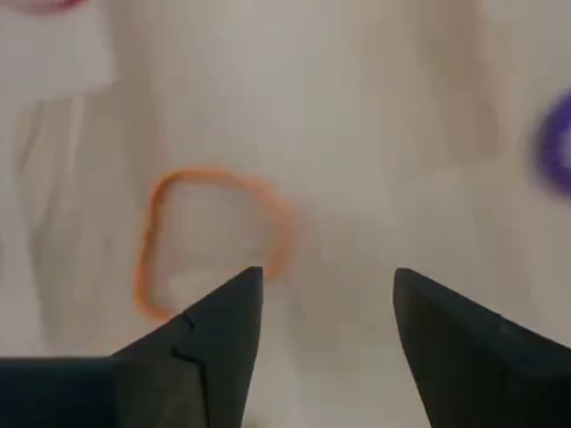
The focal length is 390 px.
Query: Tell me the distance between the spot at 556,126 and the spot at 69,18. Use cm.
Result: About 19.3 centimeters.
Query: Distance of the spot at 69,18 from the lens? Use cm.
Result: About 15.6 centimeters.
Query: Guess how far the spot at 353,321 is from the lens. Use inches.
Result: About 5.6 inches.
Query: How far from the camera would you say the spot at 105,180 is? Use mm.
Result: About 152 millimeters.
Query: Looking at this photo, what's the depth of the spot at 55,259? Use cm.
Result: About 15.2 centimeters.
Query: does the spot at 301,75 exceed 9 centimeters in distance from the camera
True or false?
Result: True.
